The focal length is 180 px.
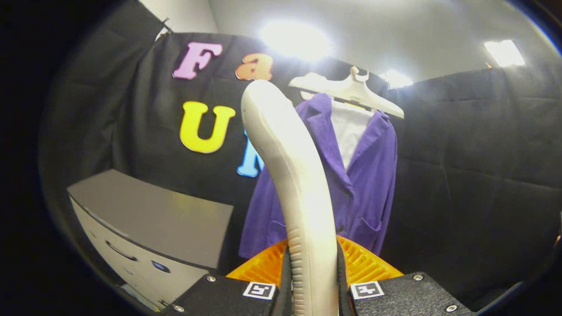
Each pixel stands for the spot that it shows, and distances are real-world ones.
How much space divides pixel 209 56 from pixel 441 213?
1.364m

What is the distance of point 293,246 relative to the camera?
10.2 cm

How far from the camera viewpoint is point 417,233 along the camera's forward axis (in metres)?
0.515

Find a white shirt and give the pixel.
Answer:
(350, 129)

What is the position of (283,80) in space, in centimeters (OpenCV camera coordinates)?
(-0.3, -47.3, 90.3)

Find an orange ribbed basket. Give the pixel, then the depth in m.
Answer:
(368, 266), 0.079 m

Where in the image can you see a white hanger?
[352,90]

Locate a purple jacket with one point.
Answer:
(368, 180)

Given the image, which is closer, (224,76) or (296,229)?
(296,229)

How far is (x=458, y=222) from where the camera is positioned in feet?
1.146

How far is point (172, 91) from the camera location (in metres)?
0.799

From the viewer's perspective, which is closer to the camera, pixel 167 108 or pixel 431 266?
pixel 431 266

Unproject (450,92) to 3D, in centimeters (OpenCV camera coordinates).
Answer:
(66.5, -31.8, 45.8)

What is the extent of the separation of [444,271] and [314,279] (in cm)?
67.5

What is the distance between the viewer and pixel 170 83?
790mm

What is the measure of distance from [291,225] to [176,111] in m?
0.948

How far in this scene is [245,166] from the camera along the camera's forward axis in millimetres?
876

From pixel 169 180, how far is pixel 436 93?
134.7cm

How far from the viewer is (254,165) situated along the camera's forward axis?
0.874 metres

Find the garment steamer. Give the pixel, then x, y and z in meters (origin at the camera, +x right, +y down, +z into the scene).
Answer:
[293, 186], at (0.007, 0.020, 0.111)

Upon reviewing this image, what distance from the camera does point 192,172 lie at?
2.759ft

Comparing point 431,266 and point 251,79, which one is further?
point 251,79
